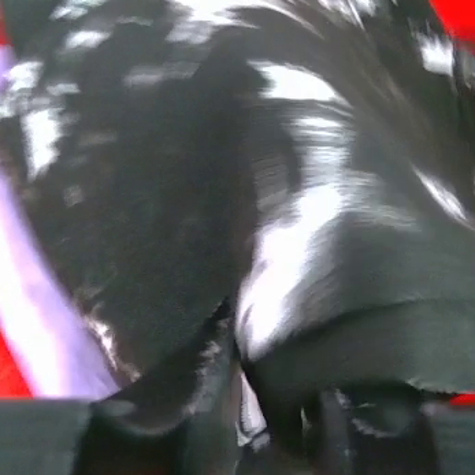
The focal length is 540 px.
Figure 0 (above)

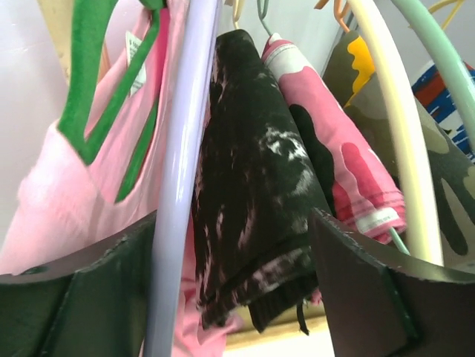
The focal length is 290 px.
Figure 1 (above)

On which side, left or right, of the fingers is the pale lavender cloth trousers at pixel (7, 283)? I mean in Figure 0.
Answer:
Left.
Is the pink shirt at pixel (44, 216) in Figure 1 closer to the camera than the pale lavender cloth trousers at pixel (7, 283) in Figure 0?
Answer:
Yes.
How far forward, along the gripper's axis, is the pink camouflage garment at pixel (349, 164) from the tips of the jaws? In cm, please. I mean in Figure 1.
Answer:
6.0 centimeters.
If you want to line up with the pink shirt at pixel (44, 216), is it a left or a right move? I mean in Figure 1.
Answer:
Left.
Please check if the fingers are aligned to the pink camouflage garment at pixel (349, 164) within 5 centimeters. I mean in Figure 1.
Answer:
No.
